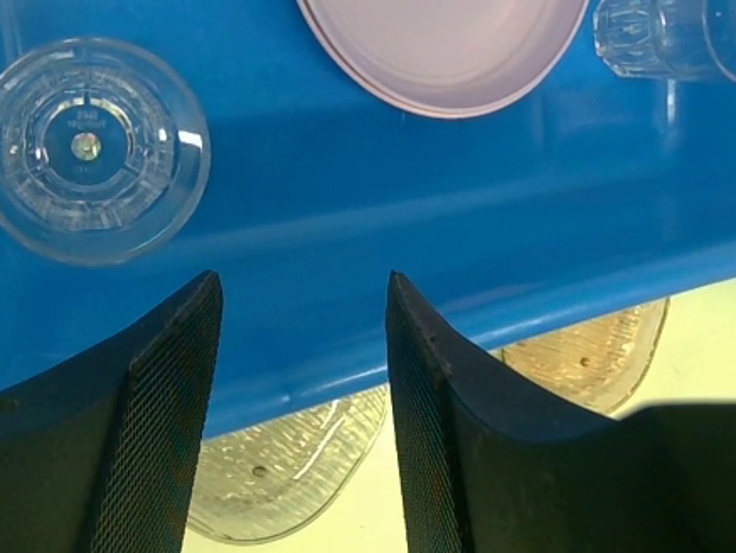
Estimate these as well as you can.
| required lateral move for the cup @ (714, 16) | right |
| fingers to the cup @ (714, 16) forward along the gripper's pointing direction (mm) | 241 |
